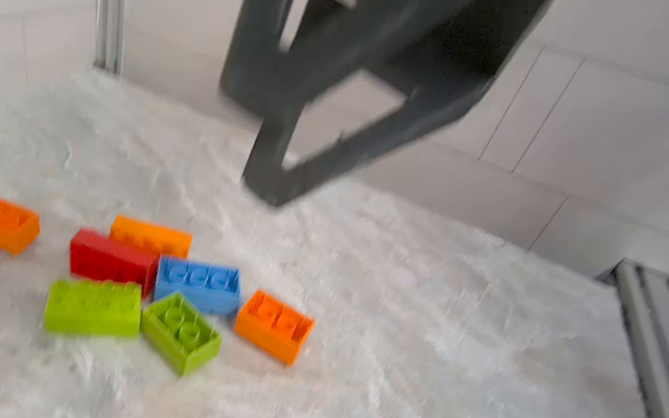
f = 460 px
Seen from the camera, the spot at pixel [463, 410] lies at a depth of 13.2 inches.
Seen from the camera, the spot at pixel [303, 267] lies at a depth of 15.6 inches.
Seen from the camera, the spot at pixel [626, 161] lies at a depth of 22.9 inches.
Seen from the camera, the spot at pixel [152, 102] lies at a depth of 22.5 inches.
